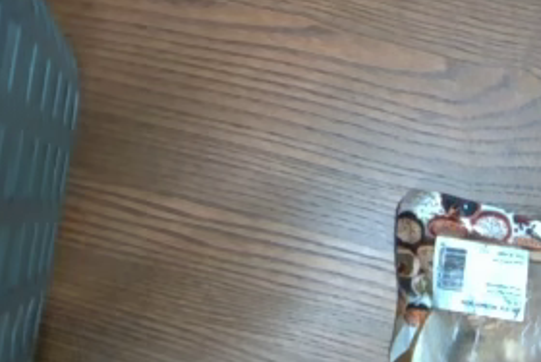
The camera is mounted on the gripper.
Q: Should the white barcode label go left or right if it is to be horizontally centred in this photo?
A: Left.
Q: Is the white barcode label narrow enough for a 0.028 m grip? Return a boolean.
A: False
